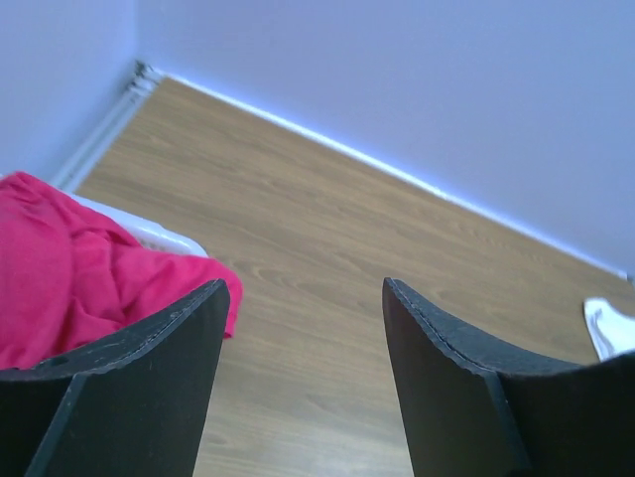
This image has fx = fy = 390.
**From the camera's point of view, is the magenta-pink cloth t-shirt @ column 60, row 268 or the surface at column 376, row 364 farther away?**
The surface at column 376, row 364

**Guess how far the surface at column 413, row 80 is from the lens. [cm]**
63.6 cm

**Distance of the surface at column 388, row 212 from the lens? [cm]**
69.3 cm

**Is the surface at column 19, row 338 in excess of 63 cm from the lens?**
No

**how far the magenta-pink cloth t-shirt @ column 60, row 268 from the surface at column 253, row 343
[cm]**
23.9 cm

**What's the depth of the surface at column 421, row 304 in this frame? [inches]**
4.4 in

